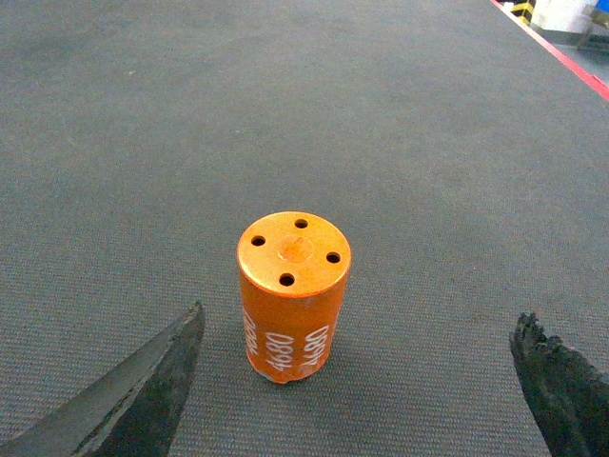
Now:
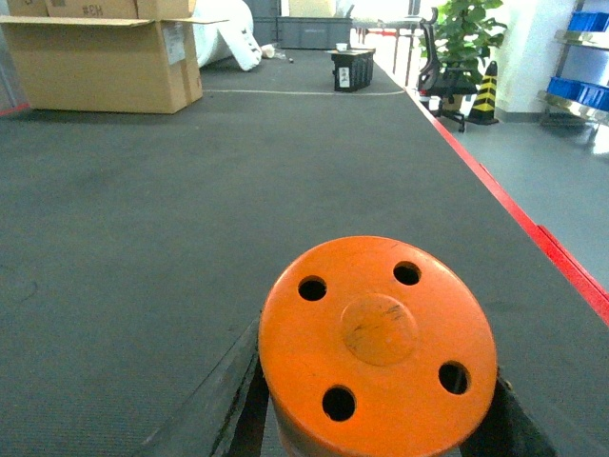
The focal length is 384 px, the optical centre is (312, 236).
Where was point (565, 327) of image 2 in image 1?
out of view
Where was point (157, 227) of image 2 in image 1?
[146, 127]
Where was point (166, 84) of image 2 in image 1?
out of view
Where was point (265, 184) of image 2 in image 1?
[305, 76]
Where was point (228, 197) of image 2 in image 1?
[254, 91]
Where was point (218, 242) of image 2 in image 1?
[245, 160]
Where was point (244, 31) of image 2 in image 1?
out of view
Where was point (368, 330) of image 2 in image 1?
moved
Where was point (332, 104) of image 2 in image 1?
out of view
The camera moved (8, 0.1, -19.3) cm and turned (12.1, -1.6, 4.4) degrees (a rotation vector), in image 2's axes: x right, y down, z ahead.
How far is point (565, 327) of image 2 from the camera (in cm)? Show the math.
Match in image 1: out of view, so can't triangulate
Estimated depth ≈ 40.0 cm
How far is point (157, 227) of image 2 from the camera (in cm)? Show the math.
Match in image 1: (146, 127)
Lens distortion: small
With the camera's turn undone = (146, 127) rotated by (-12.1, 1.6, -4.4) degrees = (159, 223)
Parallax in y = 223 - 227 = -4 px, too small to triangulate
Estimated depth ≈ 56.2 cm
